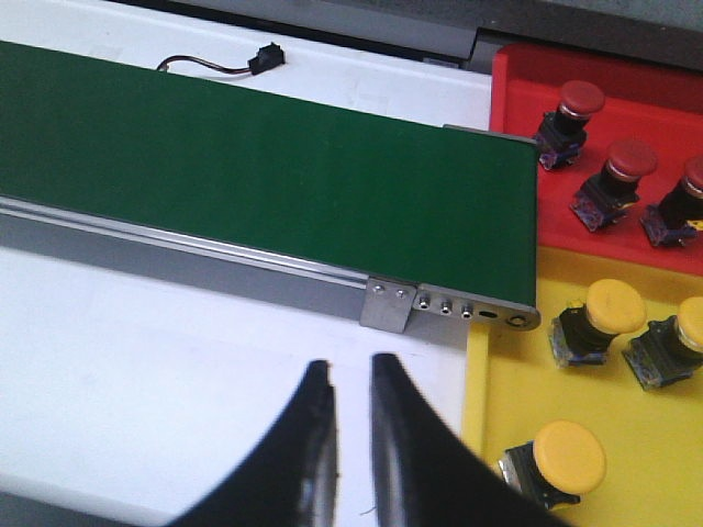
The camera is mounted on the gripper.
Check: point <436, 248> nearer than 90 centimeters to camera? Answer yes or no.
Yes
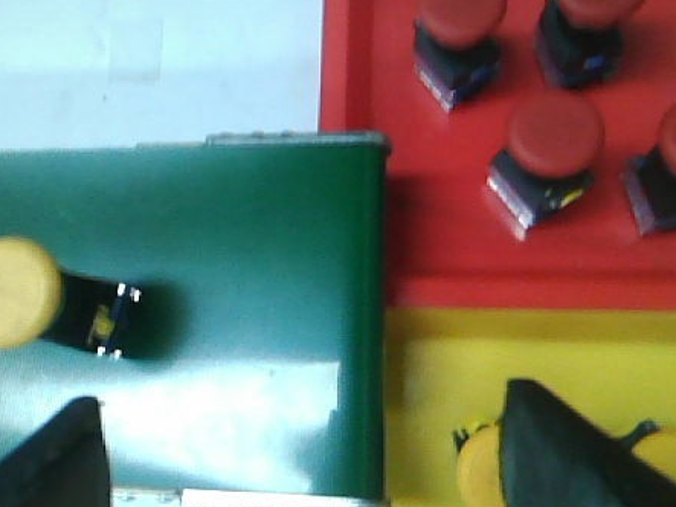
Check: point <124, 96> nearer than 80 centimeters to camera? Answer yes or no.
Yes
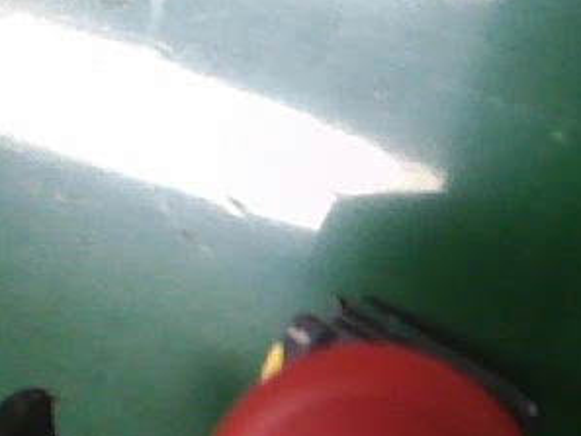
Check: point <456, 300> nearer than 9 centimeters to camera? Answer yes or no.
No
